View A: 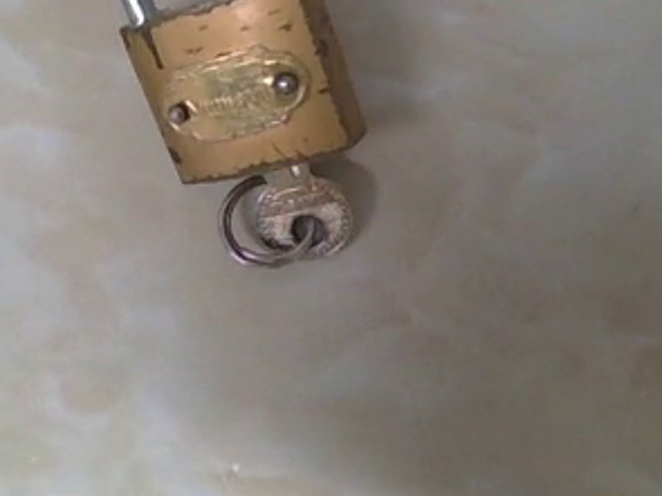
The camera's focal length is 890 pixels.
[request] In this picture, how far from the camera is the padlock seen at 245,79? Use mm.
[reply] 122 mm
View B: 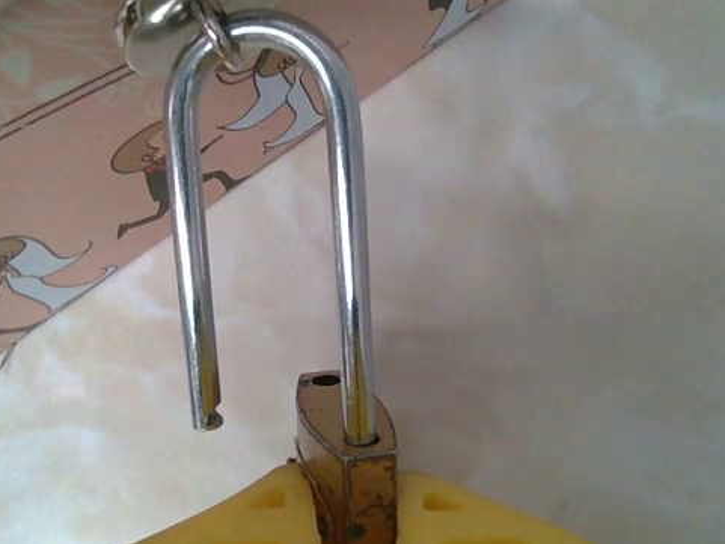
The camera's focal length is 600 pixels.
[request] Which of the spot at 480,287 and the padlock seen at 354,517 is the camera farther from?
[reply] the spot at 480,287
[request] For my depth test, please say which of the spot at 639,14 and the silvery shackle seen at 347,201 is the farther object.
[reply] the spot at 639,14
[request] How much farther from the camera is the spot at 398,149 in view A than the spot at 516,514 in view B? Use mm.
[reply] 62 mm
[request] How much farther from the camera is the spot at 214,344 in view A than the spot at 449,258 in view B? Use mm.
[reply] 24 mm
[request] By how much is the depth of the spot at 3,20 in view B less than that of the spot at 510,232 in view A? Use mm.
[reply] 65 mm
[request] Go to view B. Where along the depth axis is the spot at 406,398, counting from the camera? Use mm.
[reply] 115 mm
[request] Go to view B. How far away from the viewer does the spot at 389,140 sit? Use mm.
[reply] 123 mm
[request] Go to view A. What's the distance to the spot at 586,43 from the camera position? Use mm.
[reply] 132 mm
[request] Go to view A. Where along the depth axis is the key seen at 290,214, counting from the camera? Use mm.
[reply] 137 mm
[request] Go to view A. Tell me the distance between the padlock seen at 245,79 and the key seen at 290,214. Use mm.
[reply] 24 mm
